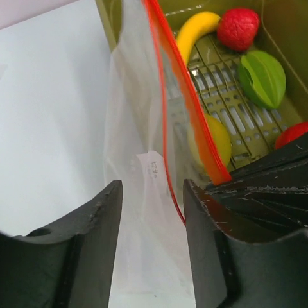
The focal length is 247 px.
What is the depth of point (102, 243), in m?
0.098
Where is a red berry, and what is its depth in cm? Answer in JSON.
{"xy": [237, 29], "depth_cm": 40.5}
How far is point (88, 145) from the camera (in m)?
0.413
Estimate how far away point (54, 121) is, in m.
0.434
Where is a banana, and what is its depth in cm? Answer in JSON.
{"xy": [194, 33], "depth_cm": 43.3}
